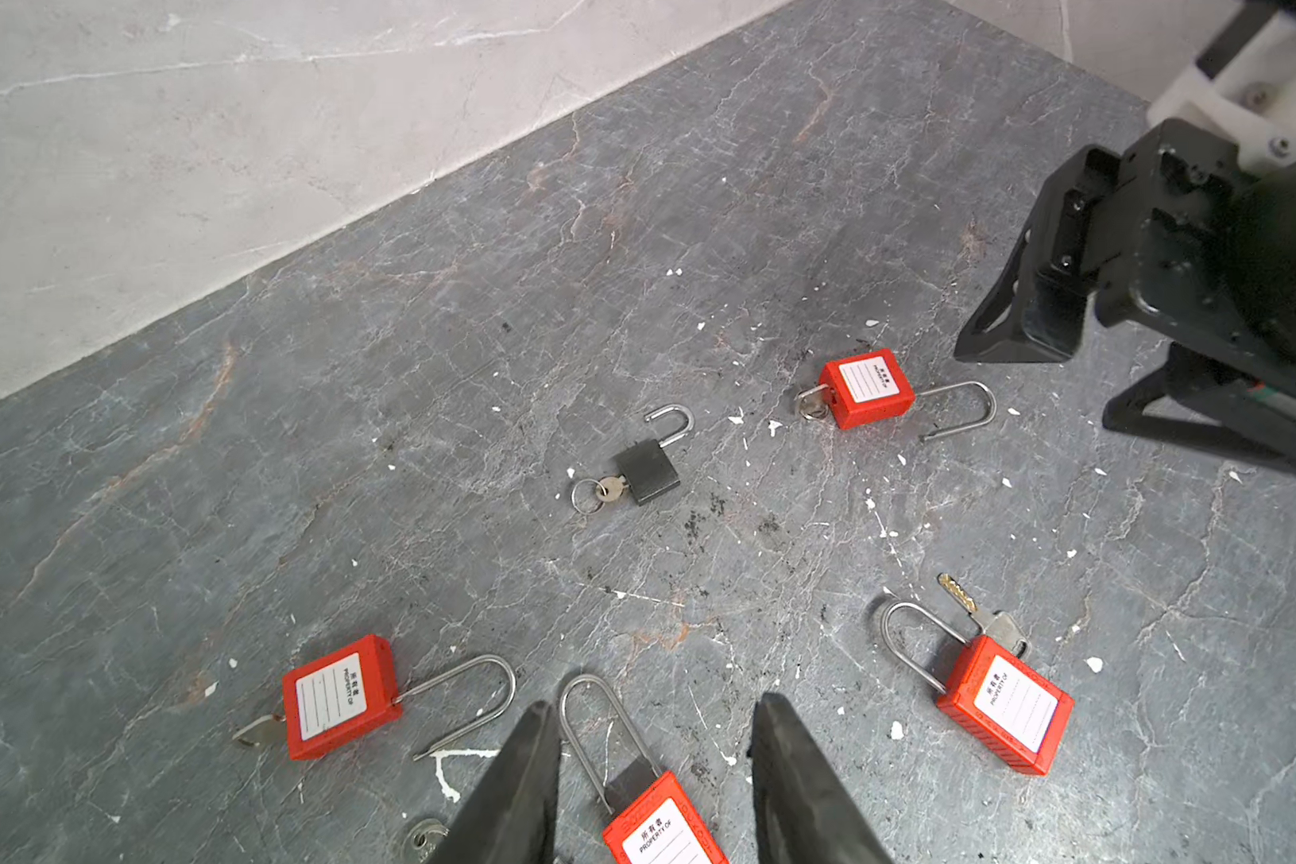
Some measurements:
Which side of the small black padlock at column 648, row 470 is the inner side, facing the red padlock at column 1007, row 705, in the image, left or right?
right
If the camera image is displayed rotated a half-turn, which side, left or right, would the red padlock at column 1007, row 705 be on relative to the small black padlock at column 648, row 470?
left
